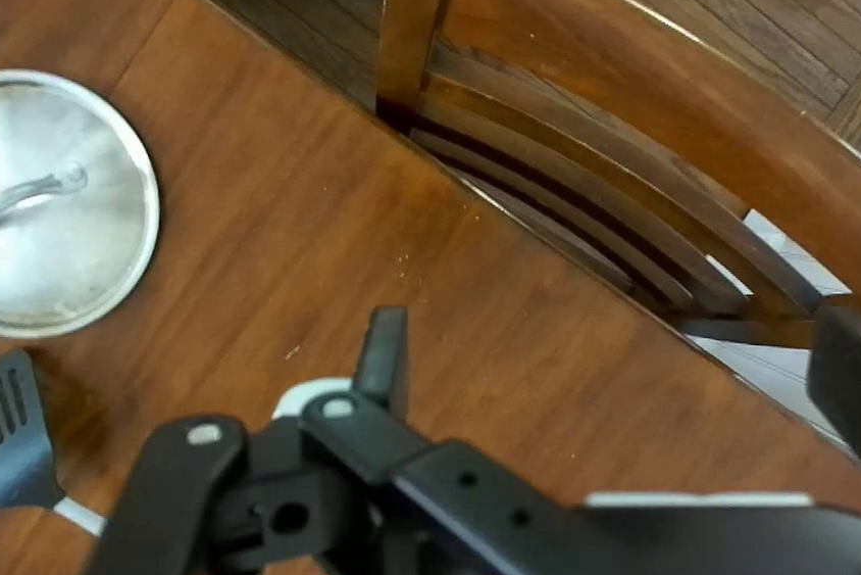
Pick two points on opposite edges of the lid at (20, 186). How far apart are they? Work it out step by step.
Actual span ≈ 19.2 cm
Opposite edges: (20, 70), (20, 337)
Span in pixels = 337 − 70 = 267 px
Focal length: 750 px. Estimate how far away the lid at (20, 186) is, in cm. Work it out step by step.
Depth = focal length × actual span / span in pixels = 750 × 19.2 / 267 = 53.9 cm
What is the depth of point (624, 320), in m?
0.599
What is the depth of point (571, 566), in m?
0.075
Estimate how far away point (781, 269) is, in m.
0.589
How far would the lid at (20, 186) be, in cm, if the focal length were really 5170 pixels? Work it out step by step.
Depth = focal length × actual span / span in pixels = 5170 × 19.2 / 267 = 371.8 cm
